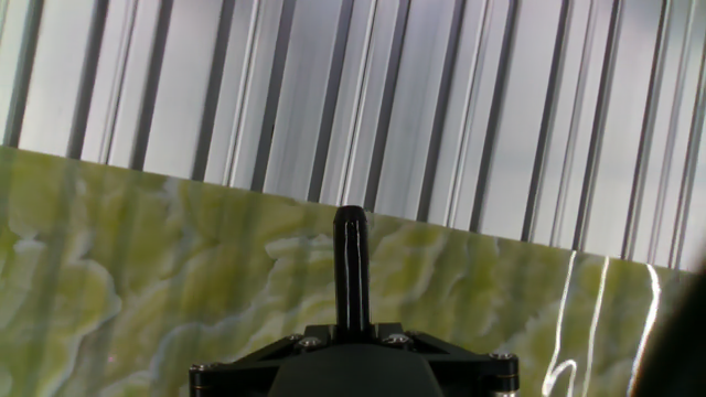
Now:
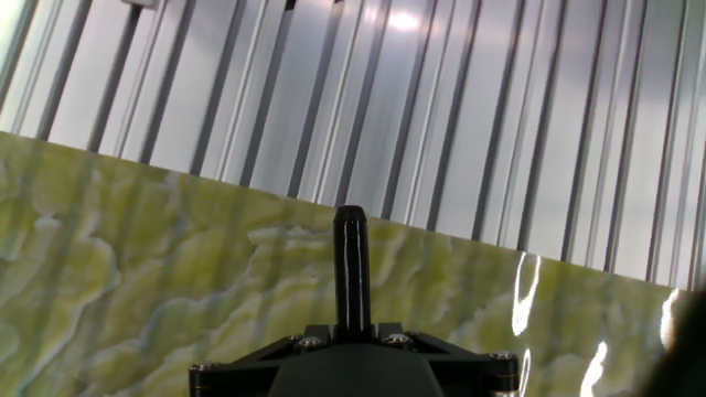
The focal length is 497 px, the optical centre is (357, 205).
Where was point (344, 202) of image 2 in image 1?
[371, 204]
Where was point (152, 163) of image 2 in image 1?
[146, 169]
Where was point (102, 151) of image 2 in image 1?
[84, 157]
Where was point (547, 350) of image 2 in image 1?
[605, 356]
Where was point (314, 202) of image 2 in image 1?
[339, 205]
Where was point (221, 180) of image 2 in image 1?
[229, 185]
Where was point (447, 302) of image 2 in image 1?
[494, 313]
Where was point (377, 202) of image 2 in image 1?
[412, 203]
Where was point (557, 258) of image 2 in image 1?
[618, 257]
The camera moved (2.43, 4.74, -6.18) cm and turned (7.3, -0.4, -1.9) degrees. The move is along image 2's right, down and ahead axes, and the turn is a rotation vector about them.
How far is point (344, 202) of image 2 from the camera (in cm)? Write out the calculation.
Match in image 1: (371, 204)
Lens distortion: small
With the camera's turn undone = (371, 204) rotated by (-7.3, 0.4, 1.9) degrees = (374, 268)
Disparity in y = 268 - 202 = 66 px
Pixels from centre = 268 - 205 = 63 px
Depth = (focal length * move down - pixels from centre * move ahead) / disparity = (497 * 4.74 - 63 * (-6.18)) / 66 = (2355.78 - (-389.34)) / 66 = 2745.12 / 66 = 41.6 cm
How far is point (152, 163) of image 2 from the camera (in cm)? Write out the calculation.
Match in image 1: (146, 169)
Lens distortion: small
With the camera's turn undone = (146, 169) rotated by (-7.3, 0.4, 1.9) degrees = (151, 226)
Disparity in y = 226 - 163 = 63 px
Pixels from centre = 226 - 205 = 21 px
Depth = (focal length * move down - pixels from centre * move ahead) / disparity = (497 * 4.74 - 21 * (-6.18)) / 63 = (2355.78 - (-129.78)) / 63 = 2485.56 / 63 = 39.5 cm
